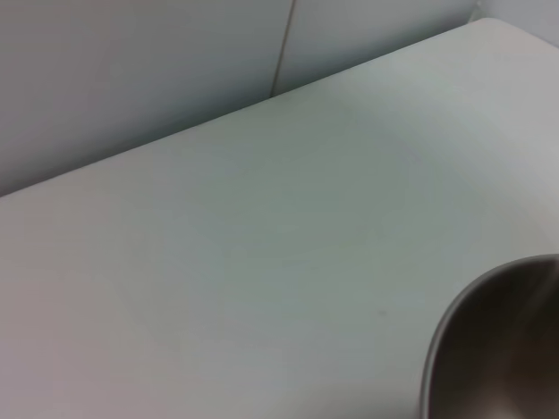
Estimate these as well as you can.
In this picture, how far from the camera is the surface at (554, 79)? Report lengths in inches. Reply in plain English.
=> In this image, the depth of the surface at (554, 79) is roughly 23.3 in.
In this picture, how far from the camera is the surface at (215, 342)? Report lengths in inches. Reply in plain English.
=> In this image, the depth of the surface at (215, 342) is roughly 10.9 in.
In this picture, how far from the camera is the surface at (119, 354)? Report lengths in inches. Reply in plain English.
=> In this image, the depth of the surface at (119, 354) is roughly 10.3 in.
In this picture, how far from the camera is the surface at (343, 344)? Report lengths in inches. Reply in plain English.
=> In this image, the depth of the surface at (343, 344) is roughly 11.5 in.
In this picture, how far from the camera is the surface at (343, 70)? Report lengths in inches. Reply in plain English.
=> In this image, the depth of the surface at (343, 70) is roughly 21.9 in.
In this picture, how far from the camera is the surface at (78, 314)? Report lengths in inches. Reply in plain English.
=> In this image, the depth of the surface at (78, 314) is roughly 10.7 in.
